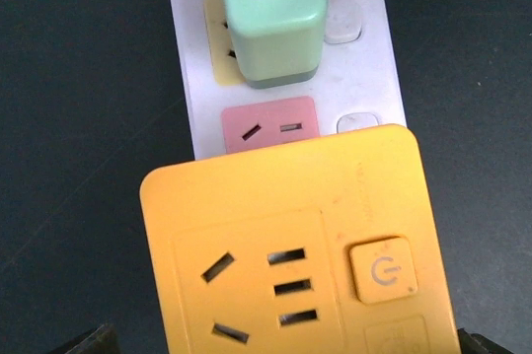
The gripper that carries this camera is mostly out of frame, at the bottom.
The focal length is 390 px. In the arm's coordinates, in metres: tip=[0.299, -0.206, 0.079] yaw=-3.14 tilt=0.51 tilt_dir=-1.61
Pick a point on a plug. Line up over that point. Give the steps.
Plug: pixel (276, 16)
Spot straight below the gripper: (285, 352)
Error right in the picture ≈ -0.003 m
Error up in the picture ≈ 0.083 m
Picture right, in the arm's axes = (cos(yaw), sin(yaw)) = (cos(-3.14), sin(-3.14)) = (-1.000, -0.002)
Picture up, in the arm's axes = (-sin(yaw), cos(yaw)) = (0.002, -1.000)
Move = error right * picture right + error up * picture up = -0.003 * (-1.000, -0.002) + 0.083 * (0.002, -1.000) = (0.003, -0.083) m
New position = tip + move = (0.299, -0.206) + (0.003, -0.083) = (0.302, -0.289) m
Length of the move = sqrt(0.003^2 + (-0.083)^2) = 0.083 m
Lined up already (within 0.02 m)? 0.083 >= 0.02, so no
